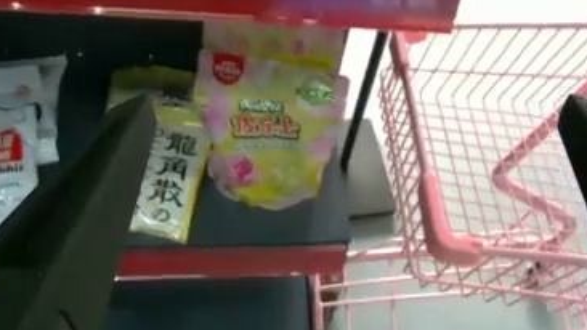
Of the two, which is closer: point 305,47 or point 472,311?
point 305,47

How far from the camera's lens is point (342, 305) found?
3.509 feet

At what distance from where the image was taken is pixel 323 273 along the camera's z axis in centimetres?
70.6

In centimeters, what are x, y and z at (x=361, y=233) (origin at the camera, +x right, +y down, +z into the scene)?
(16.3, 16.3, 129.1)

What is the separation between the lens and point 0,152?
25.94 inches

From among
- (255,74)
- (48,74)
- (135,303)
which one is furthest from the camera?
(135,303)

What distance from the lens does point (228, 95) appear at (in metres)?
0.596

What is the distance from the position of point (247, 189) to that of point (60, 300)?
1.950 feet

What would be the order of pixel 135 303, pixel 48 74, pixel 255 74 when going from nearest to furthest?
pixel 255 74, pixel 48 74, pixel 135 303

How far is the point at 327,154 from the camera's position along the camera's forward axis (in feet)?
2.106

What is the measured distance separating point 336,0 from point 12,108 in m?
0.522

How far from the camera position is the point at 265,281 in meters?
1.053

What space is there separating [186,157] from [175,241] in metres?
0.111

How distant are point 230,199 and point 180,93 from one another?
0.183 meters

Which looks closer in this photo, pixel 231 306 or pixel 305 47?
pixel 305 47

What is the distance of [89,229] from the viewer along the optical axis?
90 mm

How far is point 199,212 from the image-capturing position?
0.684m

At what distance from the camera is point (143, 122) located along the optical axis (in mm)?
118

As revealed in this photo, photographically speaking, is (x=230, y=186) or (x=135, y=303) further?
(x=135, y=303)

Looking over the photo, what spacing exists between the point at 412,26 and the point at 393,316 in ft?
2.832

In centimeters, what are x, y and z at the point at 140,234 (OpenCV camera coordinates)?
(-18.5, 8.3, 65.6)

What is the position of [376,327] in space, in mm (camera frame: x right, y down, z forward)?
(167, 328, 1094)

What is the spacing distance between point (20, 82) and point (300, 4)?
1.705 ft
